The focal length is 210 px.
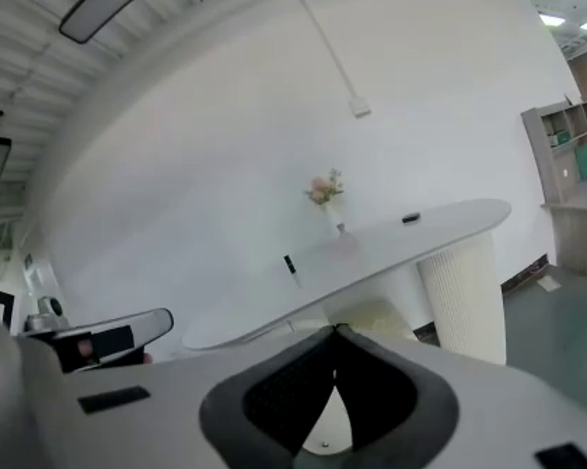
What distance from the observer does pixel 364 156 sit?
922mm

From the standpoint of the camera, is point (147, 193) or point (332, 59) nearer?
point (332, 59)

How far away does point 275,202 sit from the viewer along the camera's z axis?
1040 millimetres

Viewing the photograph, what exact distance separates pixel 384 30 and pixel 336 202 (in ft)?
3.277

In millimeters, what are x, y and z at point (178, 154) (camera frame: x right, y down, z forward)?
(-648, -426, 1098)

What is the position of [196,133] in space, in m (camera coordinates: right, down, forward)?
(-0.537, -0.528, 1.059)

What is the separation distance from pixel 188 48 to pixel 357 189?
1327 millimetres

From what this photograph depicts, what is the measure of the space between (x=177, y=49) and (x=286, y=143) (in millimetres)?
993

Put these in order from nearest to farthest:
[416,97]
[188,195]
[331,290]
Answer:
[331,290]
[416,97]
[188,195]

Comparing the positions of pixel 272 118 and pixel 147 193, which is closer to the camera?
pixel 272 118

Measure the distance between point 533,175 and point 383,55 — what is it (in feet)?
3.722

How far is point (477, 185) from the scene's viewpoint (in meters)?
0.825

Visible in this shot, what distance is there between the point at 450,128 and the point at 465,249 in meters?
0.730

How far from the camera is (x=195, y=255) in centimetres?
117.1

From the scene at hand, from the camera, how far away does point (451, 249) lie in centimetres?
51.2

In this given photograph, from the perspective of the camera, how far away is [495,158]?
0.775 meters

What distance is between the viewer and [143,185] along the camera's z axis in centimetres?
117.2

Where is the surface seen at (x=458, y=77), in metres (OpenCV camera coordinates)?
(0.848, -0.851, 0.739)

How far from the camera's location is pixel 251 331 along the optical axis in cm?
48.9

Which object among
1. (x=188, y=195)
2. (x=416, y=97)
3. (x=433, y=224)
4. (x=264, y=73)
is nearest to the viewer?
(x=433, y=224)

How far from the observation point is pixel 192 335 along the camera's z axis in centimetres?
61.7

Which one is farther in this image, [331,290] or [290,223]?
[290,223]

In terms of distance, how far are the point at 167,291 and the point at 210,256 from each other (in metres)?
0.422
